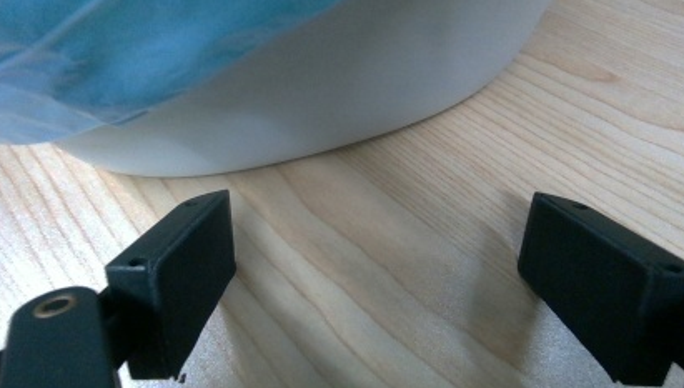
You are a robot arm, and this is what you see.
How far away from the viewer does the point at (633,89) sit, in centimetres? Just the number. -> 14
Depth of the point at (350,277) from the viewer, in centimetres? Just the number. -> 11
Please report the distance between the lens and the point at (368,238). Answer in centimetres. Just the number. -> 12
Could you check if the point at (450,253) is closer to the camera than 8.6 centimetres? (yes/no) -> No.
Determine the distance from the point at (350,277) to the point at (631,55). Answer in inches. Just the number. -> 6
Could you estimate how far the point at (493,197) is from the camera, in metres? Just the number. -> 0.13
